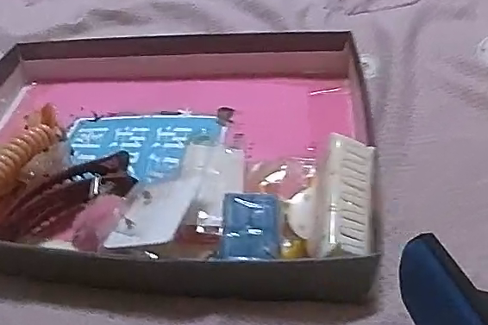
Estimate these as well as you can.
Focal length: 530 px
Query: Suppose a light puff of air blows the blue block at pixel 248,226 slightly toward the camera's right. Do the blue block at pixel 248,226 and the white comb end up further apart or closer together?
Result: closer together
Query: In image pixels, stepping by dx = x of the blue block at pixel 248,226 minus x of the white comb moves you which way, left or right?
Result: left
